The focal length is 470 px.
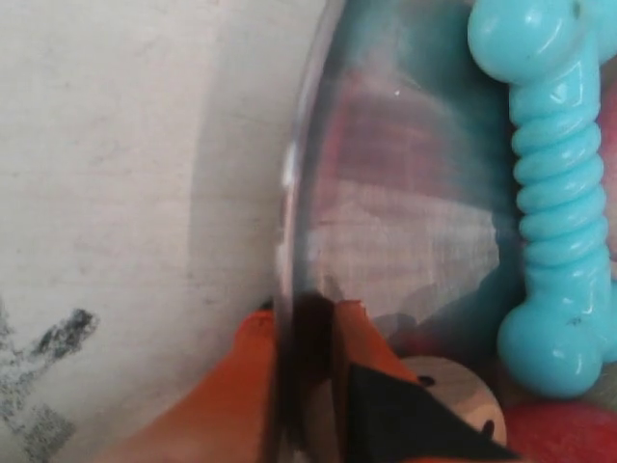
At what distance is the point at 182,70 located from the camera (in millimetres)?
115

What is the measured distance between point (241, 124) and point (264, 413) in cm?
7.4

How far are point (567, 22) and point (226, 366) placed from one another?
0.130 meters

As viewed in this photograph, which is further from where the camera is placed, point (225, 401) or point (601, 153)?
point (601, 153)

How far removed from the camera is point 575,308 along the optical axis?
162 mm

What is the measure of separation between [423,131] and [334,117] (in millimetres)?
37

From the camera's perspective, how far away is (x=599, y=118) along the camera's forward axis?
0.558 ft

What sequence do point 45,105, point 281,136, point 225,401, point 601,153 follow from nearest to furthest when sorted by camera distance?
point 225,401
point 45,105
point 281,136
point 601,153

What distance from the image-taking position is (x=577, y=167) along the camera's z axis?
0.514 ft

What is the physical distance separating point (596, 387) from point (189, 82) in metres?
0.173

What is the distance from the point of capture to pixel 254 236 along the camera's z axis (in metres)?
0.127

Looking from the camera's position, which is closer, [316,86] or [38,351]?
[38,351]

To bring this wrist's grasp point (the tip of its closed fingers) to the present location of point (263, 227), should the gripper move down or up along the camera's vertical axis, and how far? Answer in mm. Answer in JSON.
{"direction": "up", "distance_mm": 27}

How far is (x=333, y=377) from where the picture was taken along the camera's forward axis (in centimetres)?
11.3

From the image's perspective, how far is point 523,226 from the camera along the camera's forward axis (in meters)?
0.173

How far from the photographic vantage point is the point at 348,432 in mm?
91

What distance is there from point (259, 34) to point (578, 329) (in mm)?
140

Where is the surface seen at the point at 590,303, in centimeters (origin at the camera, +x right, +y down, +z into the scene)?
(9.6, 3.1, 16.2)

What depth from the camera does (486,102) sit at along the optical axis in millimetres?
168

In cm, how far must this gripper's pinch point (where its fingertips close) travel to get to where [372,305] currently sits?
3.4

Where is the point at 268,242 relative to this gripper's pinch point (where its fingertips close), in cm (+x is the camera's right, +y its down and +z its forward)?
(-1.2, -2.3, 1.0)

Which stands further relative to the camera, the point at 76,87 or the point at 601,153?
the point at 601,153

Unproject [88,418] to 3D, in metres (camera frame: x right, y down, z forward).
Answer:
(-0.050, 0.048, 0.110)

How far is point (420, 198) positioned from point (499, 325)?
0.212 feet

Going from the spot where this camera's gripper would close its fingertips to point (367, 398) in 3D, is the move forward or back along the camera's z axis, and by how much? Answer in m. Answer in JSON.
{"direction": "back", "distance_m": 0.044}

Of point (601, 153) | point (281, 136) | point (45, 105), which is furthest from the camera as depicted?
point (601, 153)

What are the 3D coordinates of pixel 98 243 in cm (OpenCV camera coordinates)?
(-4.7, 0.8, 10.8)
